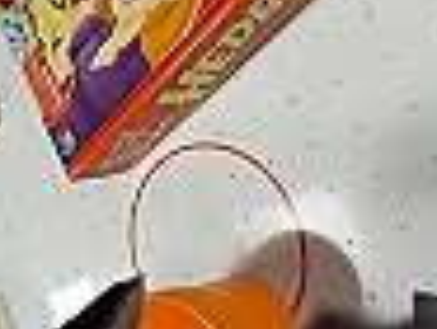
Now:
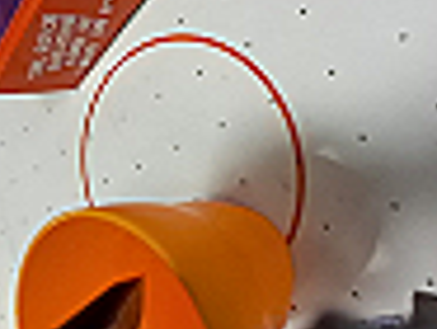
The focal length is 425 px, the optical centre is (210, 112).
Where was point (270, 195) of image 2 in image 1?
[281, 275]
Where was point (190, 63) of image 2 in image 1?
[226, 167]
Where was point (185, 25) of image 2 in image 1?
[223, 137]
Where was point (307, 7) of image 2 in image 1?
[315, 141]
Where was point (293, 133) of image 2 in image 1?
[300, 232]
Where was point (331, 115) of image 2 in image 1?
[328, 223]
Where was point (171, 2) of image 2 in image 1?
[211, 118]
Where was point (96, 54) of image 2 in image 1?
[148, 148]
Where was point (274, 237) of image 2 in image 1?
[282, 309]
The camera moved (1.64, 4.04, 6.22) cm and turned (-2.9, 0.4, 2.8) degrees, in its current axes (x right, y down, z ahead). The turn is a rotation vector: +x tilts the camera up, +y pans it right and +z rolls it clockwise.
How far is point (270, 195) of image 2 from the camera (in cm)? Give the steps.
In image 1: (281, 275)
Lens distortion: small
Without the rotation = (281, 275) rotated by (2.9, -0.4, -2.8) degrees = (284, 247)
Disparity in y = 247 - 195 = 52 px
Pixels from centre = 247 - 112 = 135 px
Depth = (focal length · move down - pixels from centre · move ahead) / disparity = (425 · 4.04 - 135 · 6.22) / 52 = (1717 - 839.7) / 52 = 877.3 / 52 = 16.9 cm
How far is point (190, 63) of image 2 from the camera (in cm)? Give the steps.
In image 1: (226, 167)
Lens distortion: small
Without the rotation = (226, 167) rotated by (2.9, -0.4, -2.8) degrees = (225, 144)
Disparity in y = 144 - 63 = 81 px
Pixels from centre = 144 - 112 = 32 px
Depth = (focal length · move down - pixels from centre · move ahead) / disparity = (425 · 4.04 - 32 · 6.22) / 81 = (1717 - 199.04) / 81 = 1517.96 / 81 = 18.7 cm
